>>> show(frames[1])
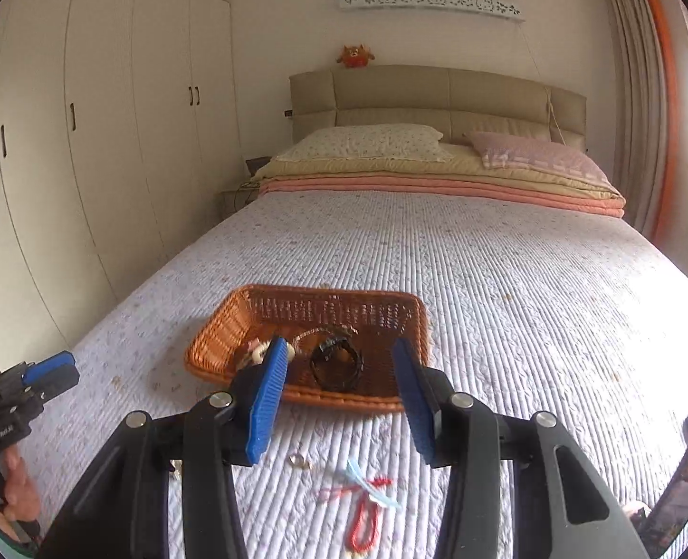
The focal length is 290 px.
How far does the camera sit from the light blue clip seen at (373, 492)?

9.1 inches

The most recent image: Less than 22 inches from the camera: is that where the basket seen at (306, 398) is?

yes

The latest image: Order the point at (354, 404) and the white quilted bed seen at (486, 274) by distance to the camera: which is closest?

the point at (354, 404)

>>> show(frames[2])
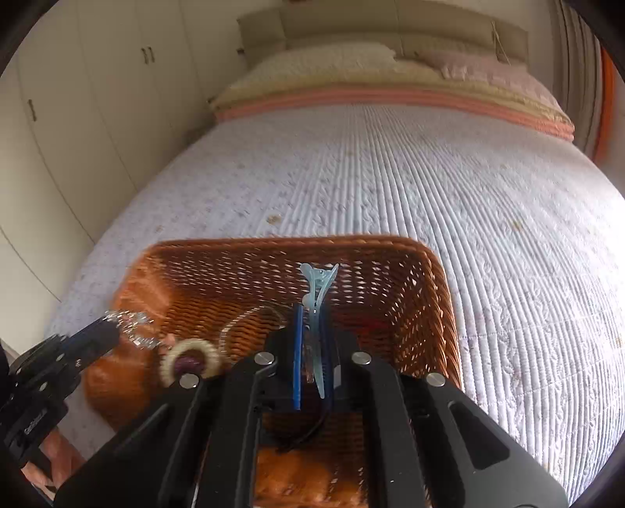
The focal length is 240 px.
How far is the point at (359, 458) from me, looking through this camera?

4.7 inches

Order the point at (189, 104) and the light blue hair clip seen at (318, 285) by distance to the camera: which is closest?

the light blue hair clip seen at (318, 285)

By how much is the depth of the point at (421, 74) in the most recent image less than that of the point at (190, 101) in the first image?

27.7 inches

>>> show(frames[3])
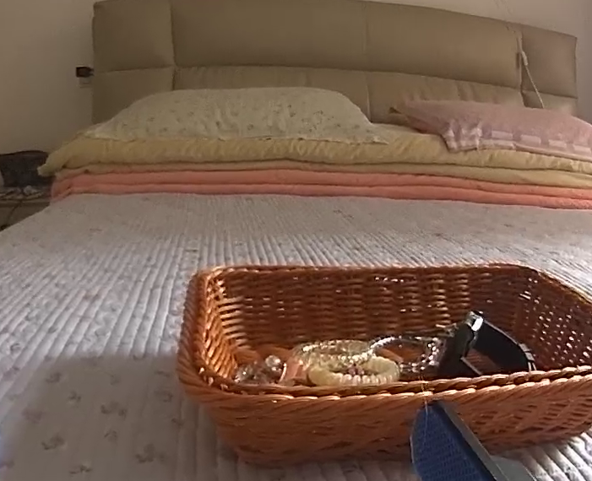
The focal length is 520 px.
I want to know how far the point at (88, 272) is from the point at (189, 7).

55.6 inches

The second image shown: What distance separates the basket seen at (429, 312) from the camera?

5.4 inches

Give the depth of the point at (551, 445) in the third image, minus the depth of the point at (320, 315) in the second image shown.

6.5 inches

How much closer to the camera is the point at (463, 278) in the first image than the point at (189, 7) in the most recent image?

44.1 inches

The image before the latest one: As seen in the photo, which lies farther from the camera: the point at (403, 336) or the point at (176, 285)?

the point at (176, 285)

